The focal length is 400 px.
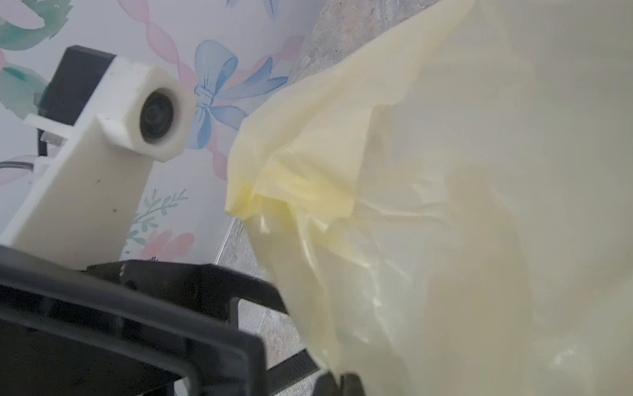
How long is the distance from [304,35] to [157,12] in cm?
21.6

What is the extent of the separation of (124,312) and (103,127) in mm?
88

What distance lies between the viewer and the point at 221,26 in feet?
1.73

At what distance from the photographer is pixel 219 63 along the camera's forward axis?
0.55 m

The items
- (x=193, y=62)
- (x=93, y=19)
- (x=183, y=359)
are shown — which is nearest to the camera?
(x=183, y=359)

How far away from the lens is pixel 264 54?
577mm

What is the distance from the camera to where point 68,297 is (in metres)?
0.09

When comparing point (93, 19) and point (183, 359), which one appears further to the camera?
point (93, 19)

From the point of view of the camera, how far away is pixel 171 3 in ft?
1.58

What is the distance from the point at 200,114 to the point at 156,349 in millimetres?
507

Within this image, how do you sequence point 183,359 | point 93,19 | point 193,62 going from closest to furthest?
1. point 183,359
2. point 93,19
3. point 193,62

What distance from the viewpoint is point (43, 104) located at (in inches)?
6.08

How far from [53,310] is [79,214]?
0.232 feet

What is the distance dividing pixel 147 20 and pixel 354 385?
498 mm

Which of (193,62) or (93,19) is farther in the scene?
(193,62)

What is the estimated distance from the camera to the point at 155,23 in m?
0.48

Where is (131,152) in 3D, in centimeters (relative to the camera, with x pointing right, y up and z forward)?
(-7.4, 1.8, 16.5)

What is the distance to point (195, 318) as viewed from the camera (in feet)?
0.29

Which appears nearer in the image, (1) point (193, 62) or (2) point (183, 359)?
(2) point (183, 359)

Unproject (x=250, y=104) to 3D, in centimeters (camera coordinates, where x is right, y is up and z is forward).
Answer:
(-9.8, 13.3, 59.6)

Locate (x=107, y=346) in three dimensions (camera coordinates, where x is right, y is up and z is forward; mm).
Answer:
(-43, -28, 87)

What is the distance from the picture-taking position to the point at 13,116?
437mm

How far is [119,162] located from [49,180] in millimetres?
26
